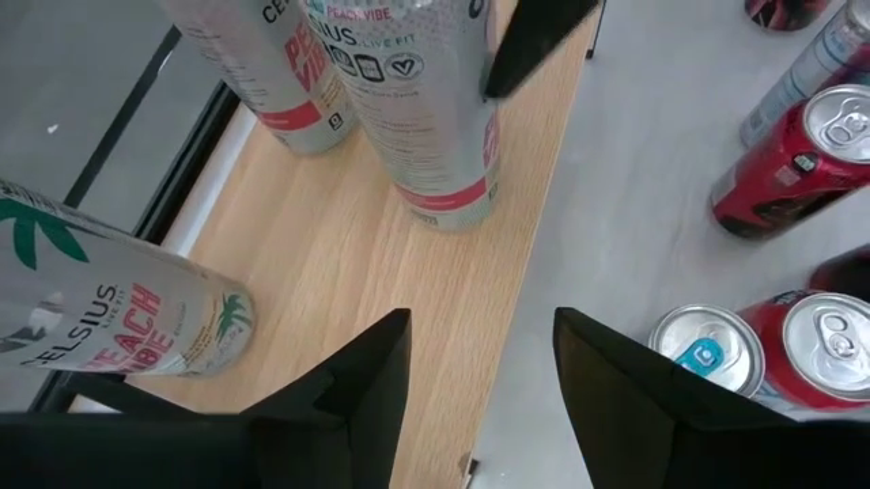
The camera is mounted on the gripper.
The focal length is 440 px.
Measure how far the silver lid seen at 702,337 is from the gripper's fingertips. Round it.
0.17 m.

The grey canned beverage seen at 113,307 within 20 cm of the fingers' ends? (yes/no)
Yes.

